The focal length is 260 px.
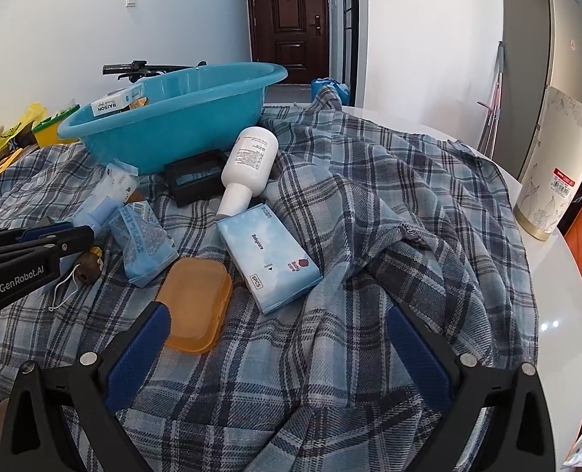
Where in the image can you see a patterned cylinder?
[553,172]

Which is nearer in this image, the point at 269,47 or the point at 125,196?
the point at 125,196

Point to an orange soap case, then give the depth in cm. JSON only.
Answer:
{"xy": [194, 303], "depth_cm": 13.8}

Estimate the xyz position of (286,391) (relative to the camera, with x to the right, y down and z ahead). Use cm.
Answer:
(-0.1, 7.8, 11.3)

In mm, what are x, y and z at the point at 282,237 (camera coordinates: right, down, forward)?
(-5, 1, 168)

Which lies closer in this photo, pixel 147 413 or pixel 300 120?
pixel 147 413

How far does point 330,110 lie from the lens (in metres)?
0.385

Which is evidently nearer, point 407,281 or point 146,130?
point 407,281

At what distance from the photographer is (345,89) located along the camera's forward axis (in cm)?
229.6

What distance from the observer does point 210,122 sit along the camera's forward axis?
244 mm

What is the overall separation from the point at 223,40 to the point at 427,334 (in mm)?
3042

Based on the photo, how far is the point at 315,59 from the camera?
10.722 feet

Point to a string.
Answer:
(75, 286)

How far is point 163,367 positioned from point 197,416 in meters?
0.040

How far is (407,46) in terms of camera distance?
3.481ft

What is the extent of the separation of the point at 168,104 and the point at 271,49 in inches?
160.73

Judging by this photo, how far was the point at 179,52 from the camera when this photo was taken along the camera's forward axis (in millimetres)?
1386

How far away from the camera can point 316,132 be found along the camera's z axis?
28.4 cm

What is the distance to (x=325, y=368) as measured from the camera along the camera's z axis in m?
0.114

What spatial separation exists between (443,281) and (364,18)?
159.6 centimetres
